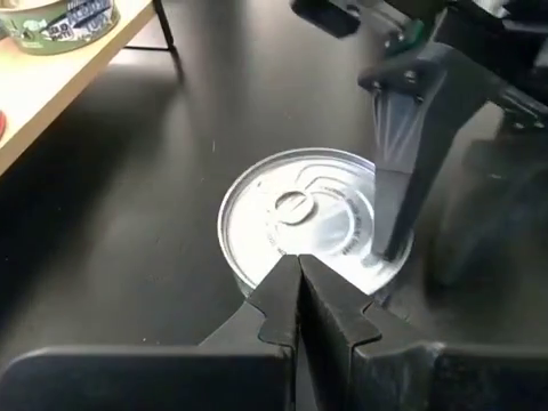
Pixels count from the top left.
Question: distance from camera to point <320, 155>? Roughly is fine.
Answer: 8 in

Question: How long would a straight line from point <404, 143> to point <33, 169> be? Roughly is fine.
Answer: 10 in

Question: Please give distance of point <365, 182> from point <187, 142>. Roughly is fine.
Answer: 5 in

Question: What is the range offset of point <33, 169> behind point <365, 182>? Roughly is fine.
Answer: 3 in

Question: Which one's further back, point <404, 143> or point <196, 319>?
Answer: point <196, 319>

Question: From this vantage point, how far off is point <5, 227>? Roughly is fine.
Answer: 9 in

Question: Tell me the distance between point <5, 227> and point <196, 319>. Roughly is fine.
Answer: 6 in

